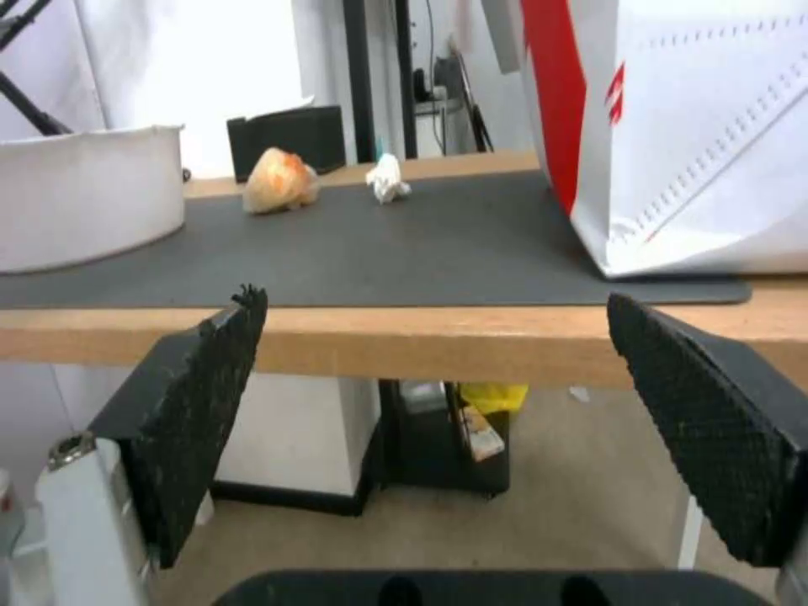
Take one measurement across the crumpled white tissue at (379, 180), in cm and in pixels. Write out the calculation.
Physical size ~ 4.2 cm
Opposite edges: (368, 185), (401, 171)
Apparent size = sqrt((401 - 368)**2 + (185 - 171)**2) = 36 px
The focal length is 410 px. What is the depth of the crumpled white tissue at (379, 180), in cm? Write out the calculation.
Depth = focal length * physical size / apparent size = 410 * 4.2 / 36 = 47.8 cm
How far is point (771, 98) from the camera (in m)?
0.20
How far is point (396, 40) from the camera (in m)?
1.39
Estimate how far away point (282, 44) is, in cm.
87.6
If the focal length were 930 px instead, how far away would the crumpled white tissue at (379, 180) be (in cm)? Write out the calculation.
Depth = focal length * physical size / apparent size = 930 * 4.2 / 36 = 108.5 cm
